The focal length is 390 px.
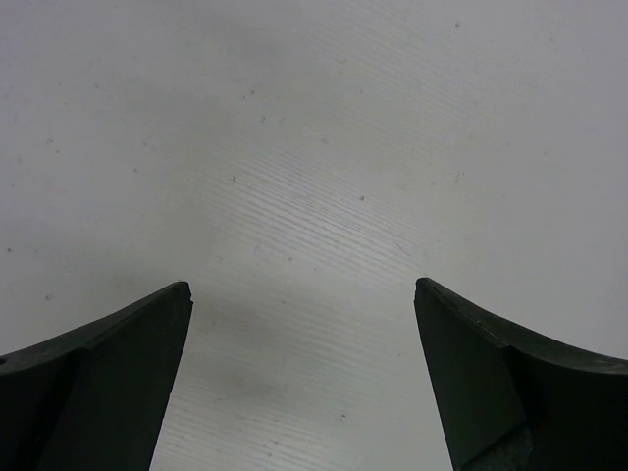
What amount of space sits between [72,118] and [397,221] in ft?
0.71

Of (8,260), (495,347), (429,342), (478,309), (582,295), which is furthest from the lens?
(582,295)

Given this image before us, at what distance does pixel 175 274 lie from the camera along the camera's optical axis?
24.0 centimetres

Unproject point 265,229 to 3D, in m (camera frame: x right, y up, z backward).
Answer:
(-0.033, 0.006, -0.253)

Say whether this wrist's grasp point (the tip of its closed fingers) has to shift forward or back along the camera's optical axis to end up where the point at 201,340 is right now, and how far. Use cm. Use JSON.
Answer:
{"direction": "forward", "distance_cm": 9.2}

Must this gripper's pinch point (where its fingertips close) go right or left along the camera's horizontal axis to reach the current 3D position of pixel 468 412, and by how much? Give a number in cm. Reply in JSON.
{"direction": "right", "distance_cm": 4.4}

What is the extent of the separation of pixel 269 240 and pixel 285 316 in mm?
50

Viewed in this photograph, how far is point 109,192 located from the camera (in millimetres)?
234

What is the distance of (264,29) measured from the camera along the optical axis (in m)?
0.26

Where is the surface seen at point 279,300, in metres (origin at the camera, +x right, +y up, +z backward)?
(-0.024, -0.041, -0.252)

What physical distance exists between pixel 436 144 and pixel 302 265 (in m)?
0.13

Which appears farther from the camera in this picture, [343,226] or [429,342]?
[343,226]

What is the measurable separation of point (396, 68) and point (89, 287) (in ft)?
0.82

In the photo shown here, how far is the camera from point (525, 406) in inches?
2.77

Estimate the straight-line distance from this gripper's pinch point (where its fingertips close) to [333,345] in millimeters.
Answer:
122

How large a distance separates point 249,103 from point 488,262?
0.668ft

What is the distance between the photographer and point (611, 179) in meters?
0.31

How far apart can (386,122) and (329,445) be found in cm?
22.4

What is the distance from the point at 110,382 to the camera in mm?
91

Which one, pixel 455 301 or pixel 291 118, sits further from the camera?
pixel 291 118

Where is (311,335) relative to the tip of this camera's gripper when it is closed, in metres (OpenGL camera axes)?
(0.002, -0.045, -0.107)

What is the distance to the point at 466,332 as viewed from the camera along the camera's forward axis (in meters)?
0.10

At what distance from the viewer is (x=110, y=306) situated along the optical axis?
23.2 cm

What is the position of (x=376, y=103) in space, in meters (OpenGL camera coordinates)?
(0.042, 0.095, -0.272)

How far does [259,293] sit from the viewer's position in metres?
0.25

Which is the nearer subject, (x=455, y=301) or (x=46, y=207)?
(x=455, y=301)

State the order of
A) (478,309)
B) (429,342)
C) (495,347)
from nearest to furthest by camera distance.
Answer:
1. (495,347)
2. (478,309)
3. (429,342)
